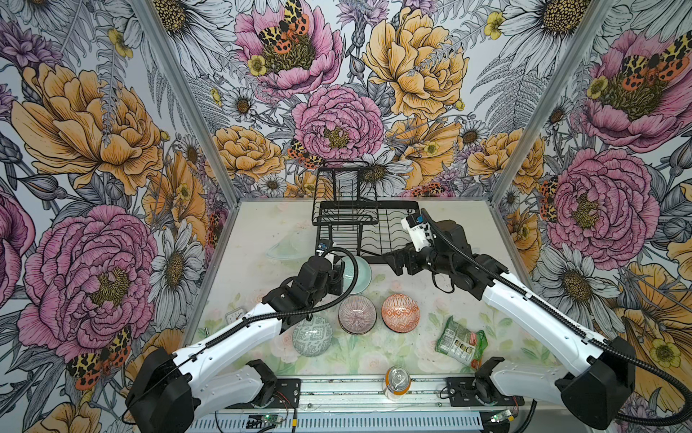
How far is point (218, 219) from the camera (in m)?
1.151
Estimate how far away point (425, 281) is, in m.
0.980
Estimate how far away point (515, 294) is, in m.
0.494
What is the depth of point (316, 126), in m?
1.008
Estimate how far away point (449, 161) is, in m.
1.132
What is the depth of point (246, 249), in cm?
107.1
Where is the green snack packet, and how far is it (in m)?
(468, 346), 0.801 m
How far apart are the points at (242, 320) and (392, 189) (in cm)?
89.3
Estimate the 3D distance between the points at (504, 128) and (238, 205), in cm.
113.7
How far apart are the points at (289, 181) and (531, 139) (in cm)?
97.0
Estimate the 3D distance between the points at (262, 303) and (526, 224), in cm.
101.1
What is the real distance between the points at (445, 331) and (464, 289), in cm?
35.2
